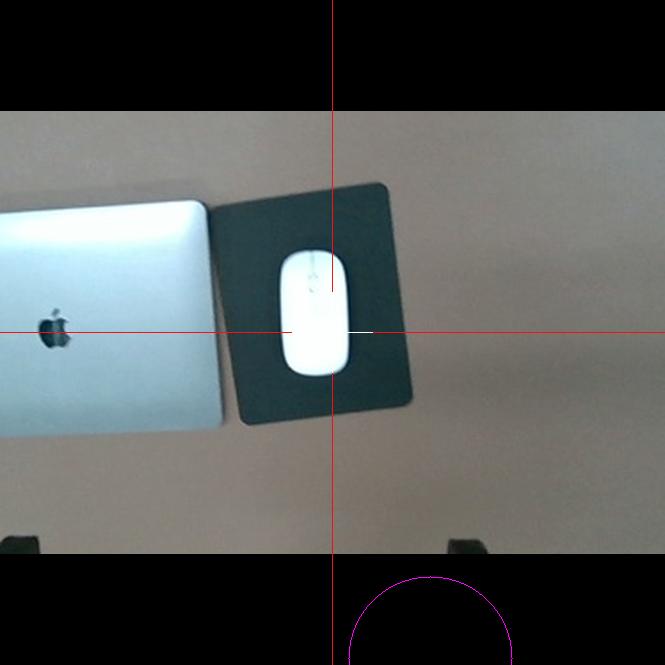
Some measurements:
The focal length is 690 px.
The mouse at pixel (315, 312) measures 2.4 inches across.
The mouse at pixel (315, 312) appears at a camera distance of 24.3 inches.
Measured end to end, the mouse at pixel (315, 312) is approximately 4.4 inches.
